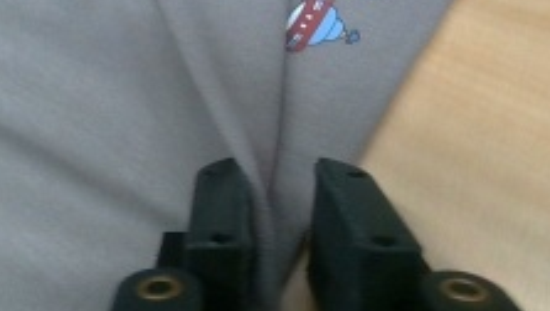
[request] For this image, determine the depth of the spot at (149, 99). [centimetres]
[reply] about 11.6 centimetres
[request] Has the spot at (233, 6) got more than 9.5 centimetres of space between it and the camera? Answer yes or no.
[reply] yes
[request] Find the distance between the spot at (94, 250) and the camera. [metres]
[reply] about 0.095 metres
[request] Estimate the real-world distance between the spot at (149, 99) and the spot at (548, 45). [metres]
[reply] about 0.100 metres
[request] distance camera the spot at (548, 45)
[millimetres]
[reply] about 141 millimetres
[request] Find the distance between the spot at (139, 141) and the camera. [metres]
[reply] about 0.108 metres
